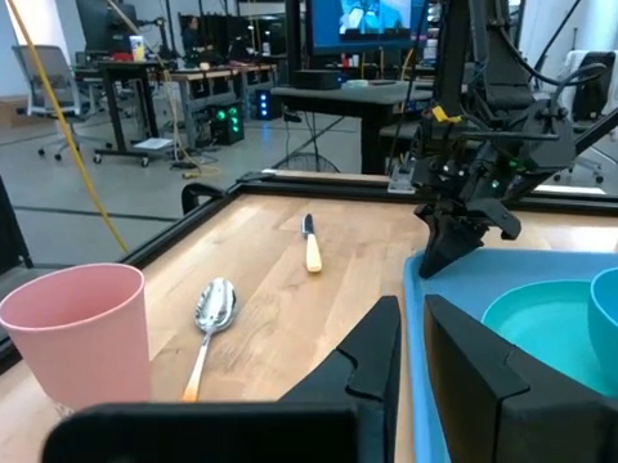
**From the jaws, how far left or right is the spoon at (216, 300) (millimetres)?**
Left: 165 mm.

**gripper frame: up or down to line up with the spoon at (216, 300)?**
Down.

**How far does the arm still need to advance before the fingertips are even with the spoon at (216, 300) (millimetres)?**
280 mm.

